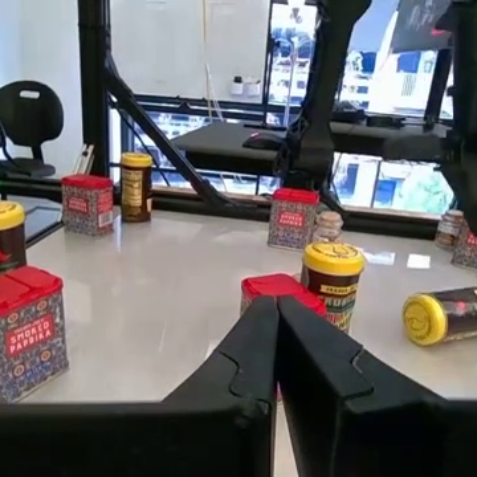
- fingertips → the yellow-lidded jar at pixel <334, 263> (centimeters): 23.9
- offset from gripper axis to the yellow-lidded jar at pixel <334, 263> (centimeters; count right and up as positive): [6.6, -8.1]
